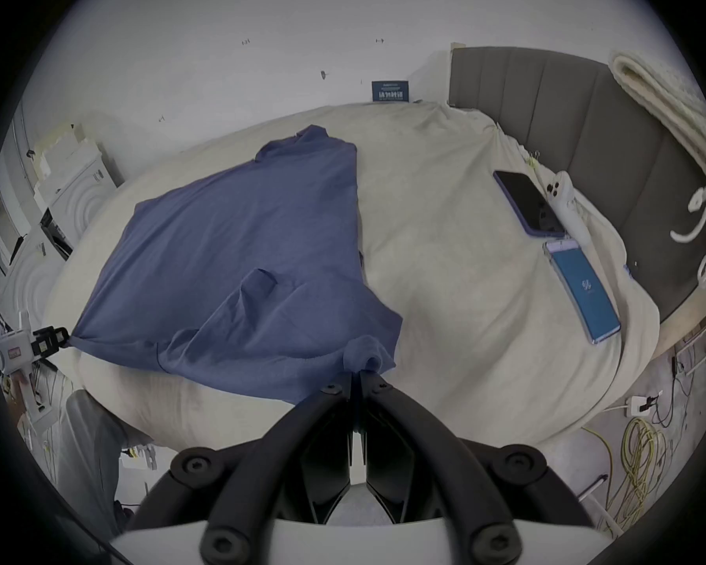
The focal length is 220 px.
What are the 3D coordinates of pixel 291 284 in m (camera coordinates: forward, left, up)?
(0.237, 0.067, -0.002)

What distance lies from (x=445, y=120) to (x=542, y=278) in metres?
0.572

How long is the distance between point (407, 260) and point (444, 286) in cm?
5.1

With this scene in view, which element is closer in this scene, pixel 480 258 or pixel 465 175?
pixel 480 258

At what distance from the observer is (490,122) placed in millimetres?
433

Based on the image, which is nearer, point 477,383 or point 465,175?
point 477,383

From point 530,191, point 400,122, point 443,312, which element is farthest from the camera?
point 400,122

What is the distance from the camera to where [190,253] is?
294mm

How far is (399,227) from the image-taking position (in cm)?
27.2

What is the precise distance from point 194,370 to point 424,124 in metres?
0.706

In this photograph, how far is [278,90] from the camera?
2.540 feet

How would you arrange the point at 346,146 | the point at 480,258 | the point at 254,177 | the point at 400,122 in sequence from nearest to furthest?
the point at 480,258 < the point at 254,177 < the point at 346,146 < the point at 400,122

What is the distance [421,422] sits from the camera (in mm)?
63

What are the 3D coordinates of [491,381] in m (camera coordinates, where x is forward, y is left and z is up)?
(0.159, -0.120, -0.087)

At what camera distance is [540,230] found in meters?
0.238

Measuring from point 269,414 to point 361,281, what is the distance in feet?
0.521

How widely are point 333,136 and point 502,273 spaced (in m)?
0.509

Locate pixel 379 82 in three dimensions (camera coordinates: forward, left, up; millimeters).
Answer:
(767, -118, 937)

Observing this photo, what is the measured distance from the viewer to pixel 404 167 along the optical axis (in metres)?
0.354

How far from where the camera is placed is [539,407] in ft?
0.440

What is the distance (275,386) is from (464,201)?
1.084 feet

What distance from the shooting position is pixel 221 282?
0.840 feet

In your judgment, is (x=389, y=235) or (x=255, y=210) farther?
(x=255, y=210)
